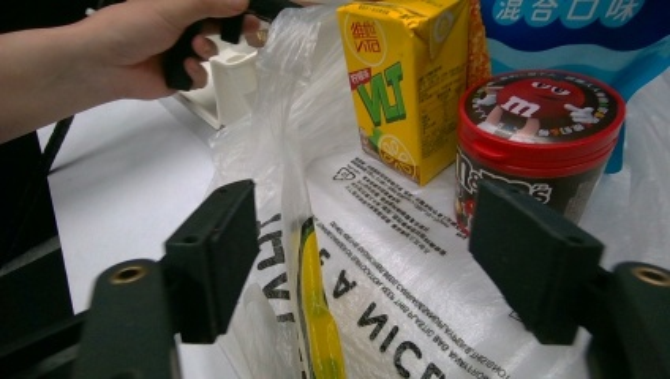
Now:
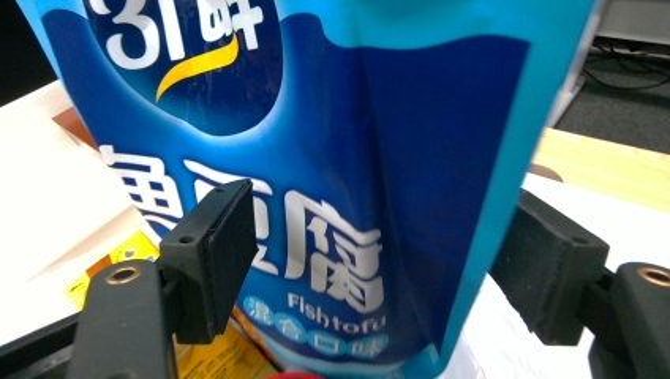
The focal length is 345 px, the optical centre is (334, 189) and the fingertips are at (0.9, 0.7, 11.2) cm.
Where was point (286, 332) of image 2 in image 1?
[536, 16]
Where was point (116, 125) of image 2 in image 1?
out of view
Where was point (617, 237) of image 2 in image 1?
out of view
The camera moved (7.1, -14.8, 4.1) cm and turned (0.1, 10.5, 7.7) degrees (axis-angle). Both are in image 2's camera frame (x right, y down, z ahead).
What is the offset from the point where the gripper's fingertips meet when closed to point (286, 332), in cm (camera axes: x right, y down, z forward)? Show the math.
Same point in image 1: (536, 16)
Lens distortion: small
Corrected for the turn = (536, 16) rotated by (-0.1, -10.5, -7.7) degrees = (436, 11)
Disparity in y = 11 − 332 = -321 px
Pixels from centre = 11 − 189 = -178 px
Depth = (focal length × move down − pixels from centre × move ahead) / disparity = (345 × (-14.8) − (-178) × 4.1) / (-321) = (-5106 − (-729.8)) / (-321) = -4376.2 / (-321) = 13.6 cm
Right of the camera = (x − centre x) × depth / focal length = (286 − 334) × 13.6 / 345 = -1.9 cm
Down from the camera = (y − centre y) × depth / focal length = (332 − 189) × 13.6 / 345 = 5.6 cm
Offset = (right, down, depth) − fingertips = (-1.9, 5.6, 13.6) − (0.9, 0.7, 11.2) = (-2.8, 4.9, 2.4) cm
Between the fingers? no
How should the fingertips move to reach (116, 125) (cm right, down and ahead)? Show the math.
Same point in image 1: out of view, so can't triangulate
Depth by eye ≈ 11.8 cm
Right of the camera = (x − centre x) × depth / focal length = (116 − 334) × 11.8 / 345 = -7.5 cm
Down from the camera = (y − centre y) × depth / focal length = (125 − 189) × 11.8 / 345 = -2.2 cm
Offset = (right, down, depth) − fingertips = (-7.5, -2.2, 11.8) − (0.9, 0.7, 11.2) = (-8.4, -2.9, 0.6) cm
Between the fingers? no
